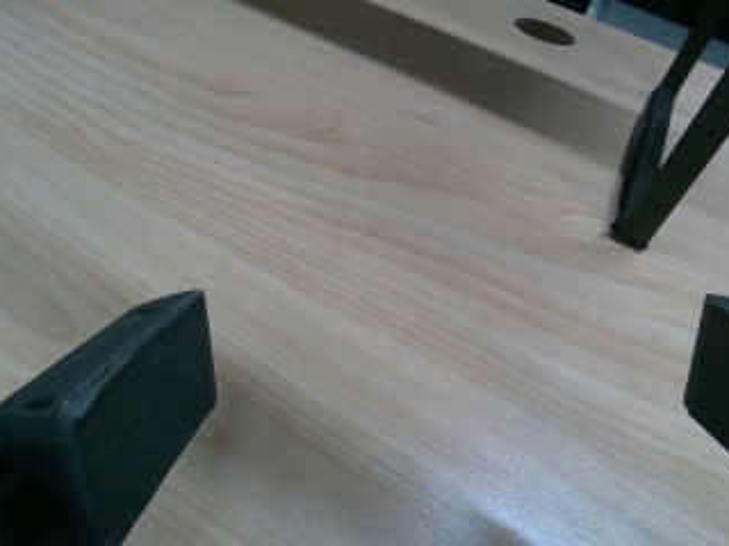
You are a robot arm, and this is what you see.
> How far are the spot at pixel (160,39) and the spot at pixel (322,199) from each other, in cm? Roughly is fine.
14 cm
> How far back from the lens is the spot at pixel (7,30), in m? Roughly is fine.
0.24 m
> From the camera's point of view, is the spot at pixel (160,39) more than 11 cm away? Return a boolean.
True
